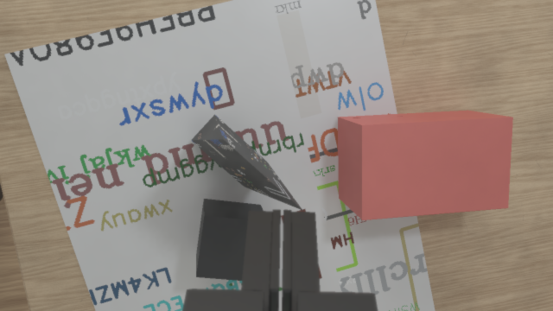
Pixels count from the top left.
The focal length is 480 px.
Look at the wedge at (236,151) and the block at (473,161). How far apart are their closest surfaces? 60 mm
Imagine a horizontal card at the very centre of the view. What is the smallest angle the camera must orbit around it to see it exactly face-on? 13°
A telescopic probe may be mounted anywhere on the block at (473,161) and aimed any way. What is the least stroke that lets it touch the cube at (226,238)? 67 mm
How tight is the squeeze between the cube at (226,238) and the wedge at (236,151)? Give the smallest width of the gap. 14 mm
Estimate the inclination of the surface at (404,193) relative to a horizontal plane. 0°
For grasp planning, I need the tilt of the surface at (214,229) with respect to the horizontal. 0°
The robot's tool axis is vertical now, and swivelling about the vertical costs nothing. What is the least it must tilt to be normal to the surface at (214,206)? 90°
